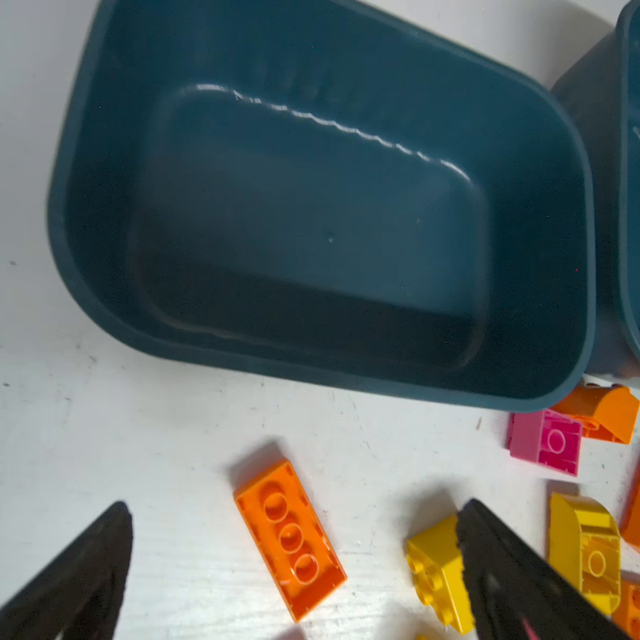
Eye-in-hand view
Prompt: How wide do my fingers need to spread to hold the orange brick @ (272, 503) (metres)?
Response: 0.032 metres wide.

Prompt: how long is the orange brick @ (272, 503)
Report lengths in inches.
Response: It comes to about 2.6 inches.

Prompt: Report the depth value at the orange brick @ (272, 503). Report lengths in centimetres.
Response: It's roughly 18.0 centimetres from the lens.

